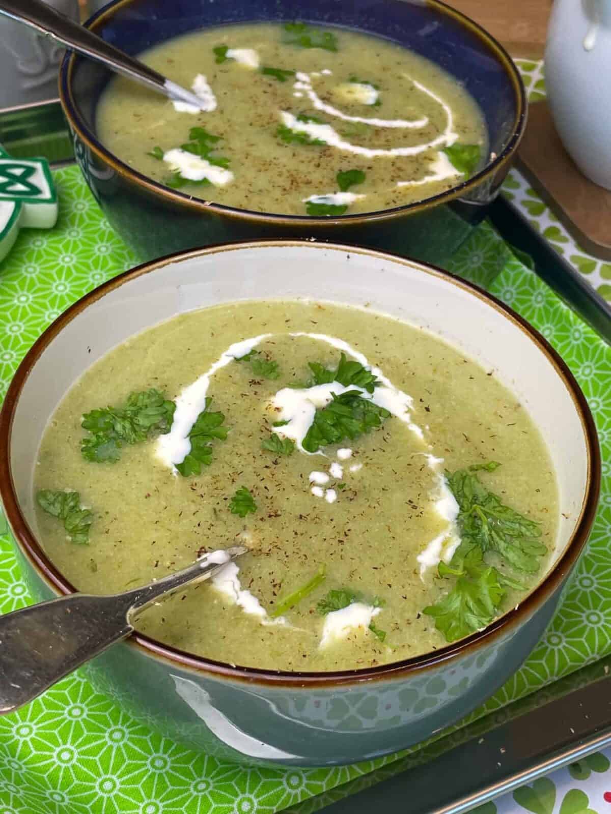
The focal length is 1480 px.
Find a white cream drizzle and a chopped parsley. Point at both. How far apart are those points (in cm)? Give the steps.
White cream drizzle: at (357, 149), depth ~ 48.2 cm
Chopped parsley: at (472, 550), depth ~ 34.5 cm
Gap across the image ~ 11.9 cm
Depth gap = 48.2 - 34.5 = 13.7 cm
Total distance = sqrt(gap across the image**2 + depth gap**2) = sqrt(11.9**2 + 13.7**2) = 18.1 cm
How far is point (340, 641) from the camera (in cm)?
32.7
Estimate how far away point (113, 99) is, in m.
0.497
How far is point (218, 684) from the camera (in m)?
0.294
